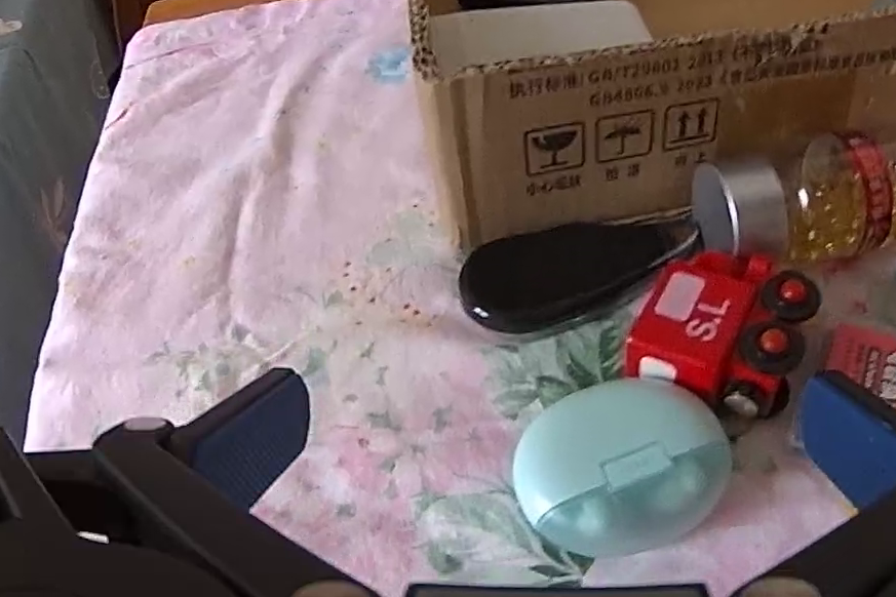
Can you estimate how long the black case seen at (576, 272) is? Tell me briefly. That's around 8.6 cm.
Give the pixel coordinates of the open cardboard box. (730, 113)
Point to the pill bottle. (832, 200)
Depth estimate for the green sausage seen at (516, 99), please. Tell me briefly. I can't spot any green sausage.
